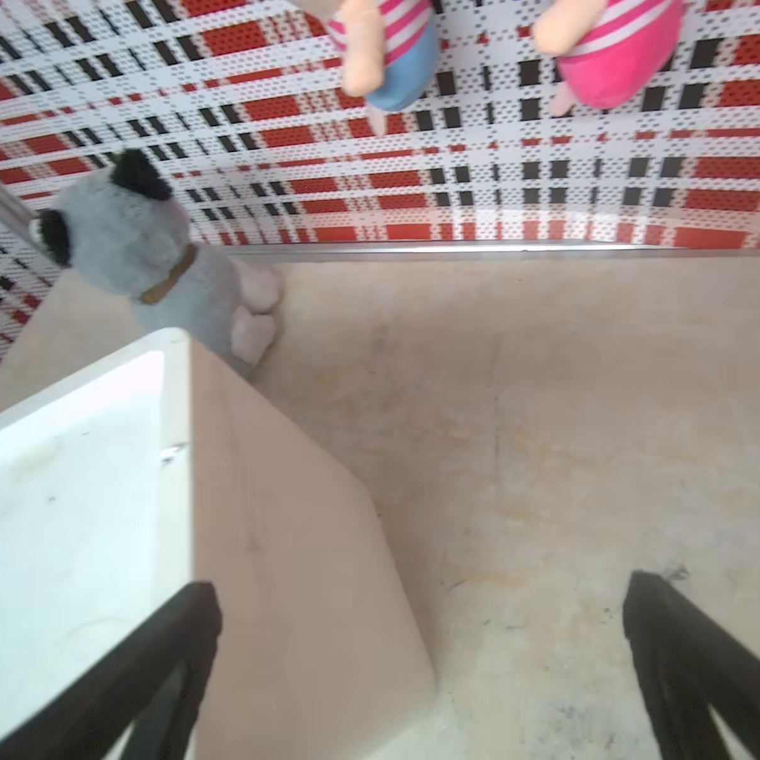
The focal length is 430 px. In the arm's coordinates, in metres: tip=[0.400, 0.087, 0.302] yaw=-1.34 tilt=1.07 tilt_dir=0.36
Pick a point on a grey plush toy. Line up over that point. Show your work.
Grey plush toy: pixel (115, 225)
Spot straight below the gripper: (505, 665)
Offset right in the picture ~ -0.310 m
Offset up in the picture ~ 0.311 m
Picture right, in the arm's axes = (cos(yaw), sin(yaw)) = (cos(-1.34), sin(-1.34)) = (0.229, -0.973)
Picture up, in the arm's axes = (-sin(yaw), cos(yaw)) = (0.973, 0.229)
Move = offset right * picture right + offset up * picture up = -0.310 * (0.229, -0.973) + 0.311 * (0.973, 0.229) = (0.232, 0.373) m
New position = tip + move = (0.400, 0.087) + (0.232, 0.373) = (0.632, 0.460) m
Length of the move = sqrt(0.232**2 + 0.373**2) = 0.439 m
Lined up before moving (within 0.02 m)? 0.439 >= 0.02, so no
